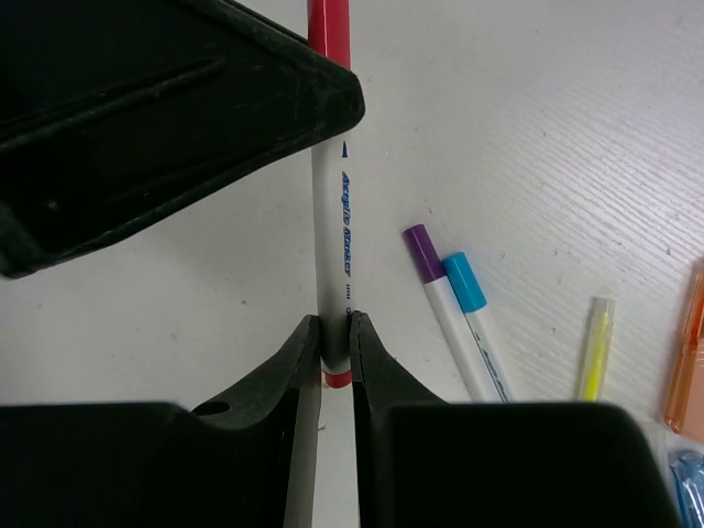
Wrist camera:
Looking at the point at 21,275 and the point at 44,424, what sits nearer the lens is the point at 44,424.
Measured from the camera, the point at 571,321 is 21.7 centimeters away.
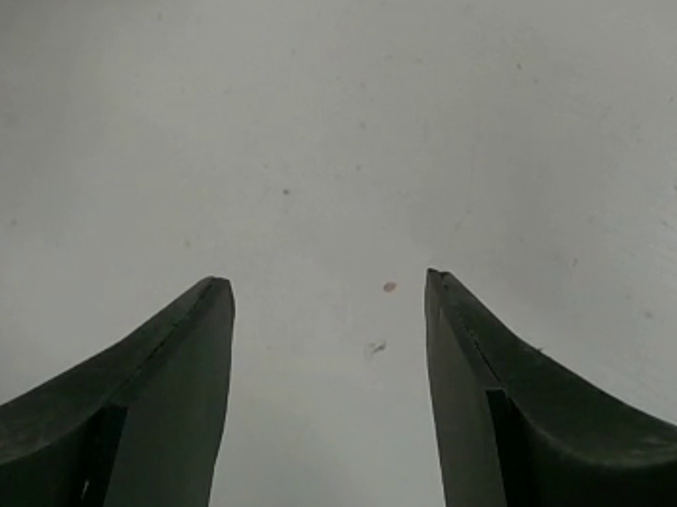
Looking at the point at 222,114 and the point at 145,344, what sits nearer the lens is the point at 145,344.
Measured from the camera, the point at 502,421 is 8.0 centimeters away.
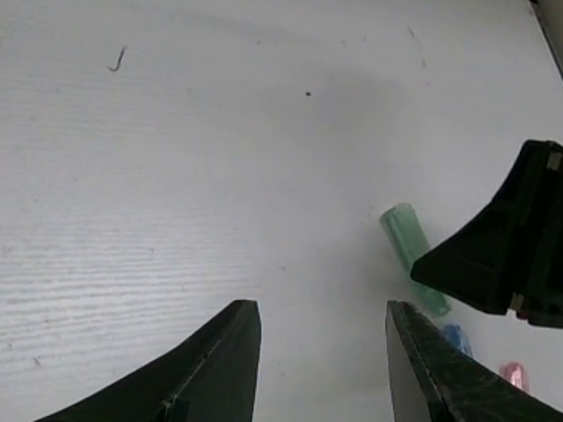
Looking at the point at 110,379 and the point at 254,331, what sits nearer the lens is the point at 254,331.
Measured from the camera, the point at 129,34 is 37.2 centimeters away.
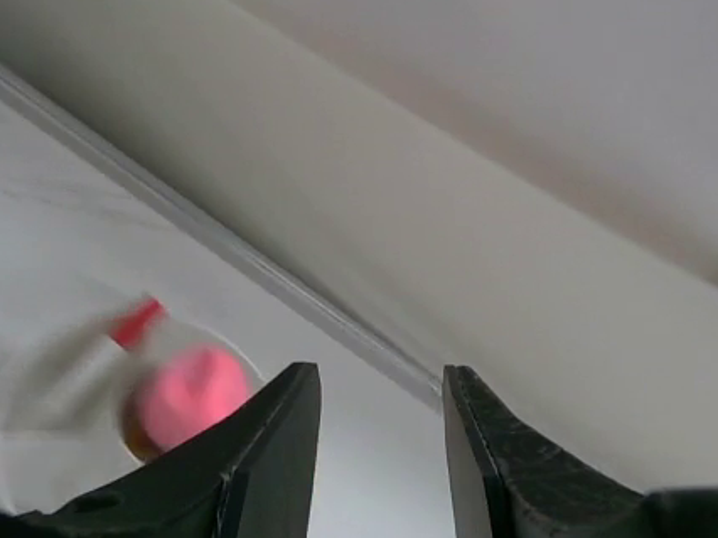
Looking at the point at 444,365 and the point at 511,105, what sits nearer the lens is the point at 511,105.
Measured from the camera, the point at 305,253 is 59.4 centimeters away.
